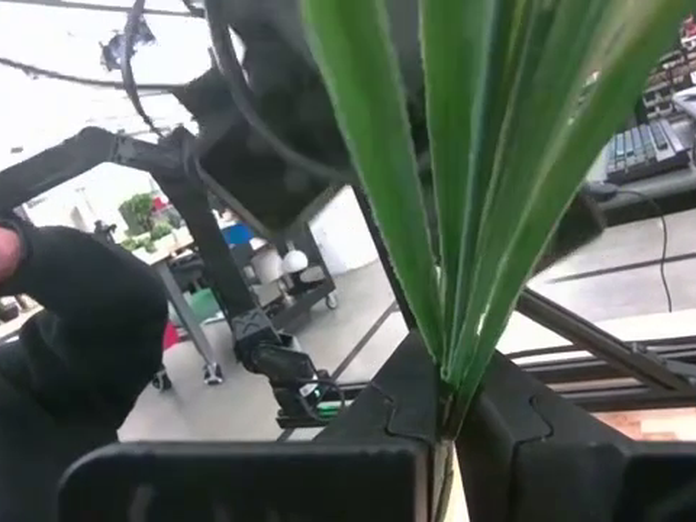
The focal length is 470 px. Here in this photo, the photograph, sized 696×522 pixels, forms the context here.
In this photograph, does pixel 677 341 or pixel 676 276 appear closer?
pixel 677 341

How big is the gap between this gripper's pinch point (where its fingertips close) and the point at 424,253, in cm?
3.7

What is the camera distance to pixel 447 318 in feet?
0.27

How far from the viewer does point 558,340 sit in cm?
56.9

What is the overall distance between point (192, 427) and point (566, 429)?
10.330 feet

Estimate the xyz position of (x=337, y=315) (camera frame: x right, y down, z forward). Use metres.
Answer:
(-0.072, 0.420, 3.668)

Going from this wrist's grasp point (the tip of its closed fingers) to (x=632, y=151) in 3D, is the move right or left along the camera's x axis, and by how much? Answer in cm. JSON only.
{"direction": "right", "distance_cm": 60.3}

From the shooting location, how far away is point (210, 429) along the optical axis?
2.78m

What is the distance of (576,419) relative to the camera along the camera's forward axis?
0.06 metres

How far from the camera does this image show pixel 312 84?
16.1 cm

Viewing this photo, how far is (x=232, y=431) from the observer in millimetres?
2646

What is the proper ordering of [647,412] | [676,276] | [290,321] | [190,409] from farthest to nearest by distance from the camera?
[290,321] → [190,409] → [676,276] → [647,412]

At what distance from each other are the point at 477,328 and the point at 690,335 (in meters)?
0.54

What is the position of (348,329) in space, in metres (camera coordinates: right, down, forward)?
(0.015, 0.478, 3.284)

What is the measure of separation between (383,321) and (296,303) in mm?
817

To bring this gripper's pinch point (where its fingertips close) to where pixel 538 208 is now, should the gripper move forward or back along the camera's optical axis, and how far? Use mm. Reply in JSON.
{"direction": "back", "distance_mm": 35}

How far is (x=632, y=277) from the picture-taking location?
2.40m

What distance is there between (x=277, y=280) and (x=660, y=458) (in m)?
3.84

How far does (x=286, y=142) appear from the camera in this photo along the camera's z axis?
0.17 meters

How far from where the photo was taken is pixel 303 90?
0.16 metres

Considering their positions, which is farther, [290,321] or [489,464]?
[290,321]

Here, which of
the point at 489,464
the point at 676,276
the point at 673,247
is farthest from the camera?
the point at 673,247

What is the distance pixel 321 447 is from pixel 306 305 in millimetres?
3726

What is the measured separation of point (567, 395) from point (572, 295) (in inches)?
89.59

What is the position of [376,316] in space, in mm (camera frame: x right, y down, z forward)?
(207, 391, 3299)

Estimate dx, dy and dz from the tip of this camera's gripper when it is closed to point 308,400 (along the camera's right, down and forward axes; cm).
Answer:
(-7.4, 17.2, 54.1)
